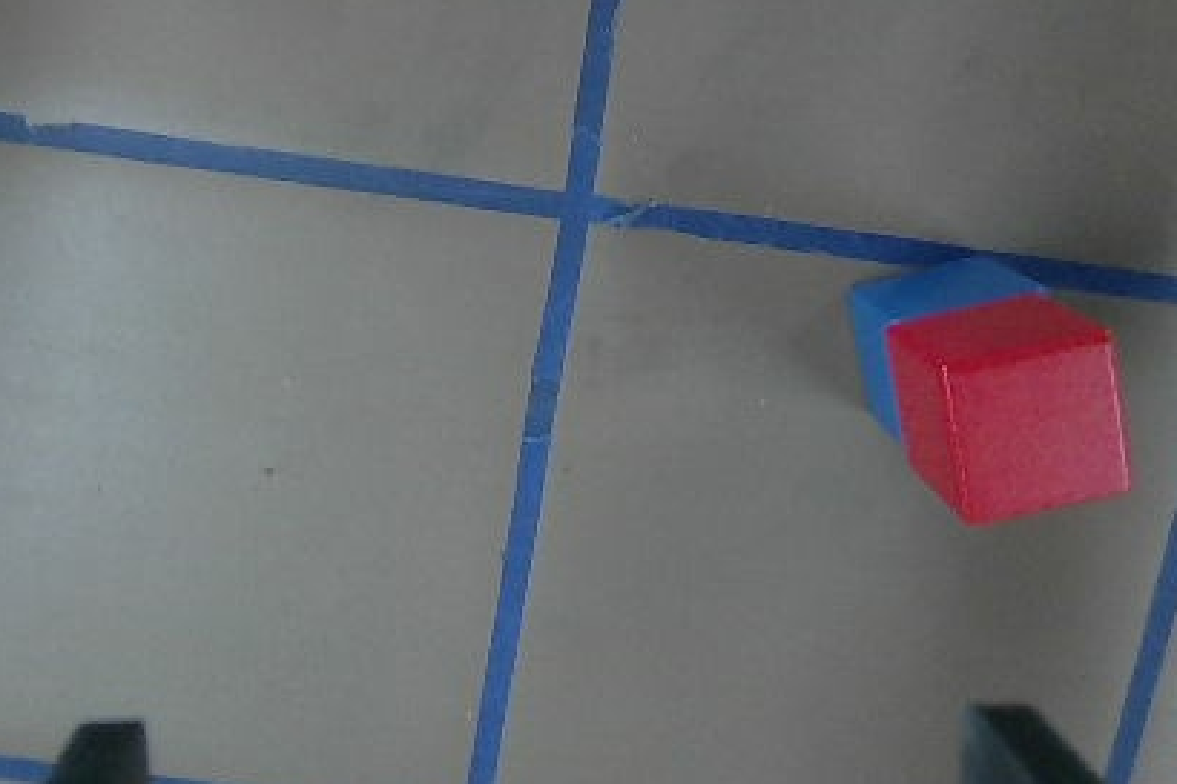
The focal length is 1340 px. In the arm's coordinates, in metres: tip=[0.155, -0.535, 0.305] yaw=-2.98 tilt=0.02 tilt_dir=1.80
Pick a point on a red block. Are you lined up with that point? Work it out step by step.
Red block: at (1006, 389)
Where the gripper would land: (483, 314)
Offset right in the image ~ 0.144 m
Offset up in the image ~ -0.007 m
Image right, in the arm's axes = (cos(yaw), sin(yaw)) = (cos(-2.98), sin(-2.98)) = (-0.987, -0.161)
Image up, in the arm's axes = (-sin(yaw), cos(yaw)) = (0.161, -0.987)
Move = offset right * image right + offset up * image up = 0.144 * (-0.987, -0.161) + (-0.007) * (0.161, -0.987) = (-0.143, -0.016) m
Goal = tip + move = (0.155, -0.535) + (-0.143, -0.016) = (0.012, -0.551) m
Length of the move = sqrt((-0.143)**2 + (-0.016)**2) = 0.144 m
Lined up (within 0.02 m)? 0.144 >= 0.02, so no
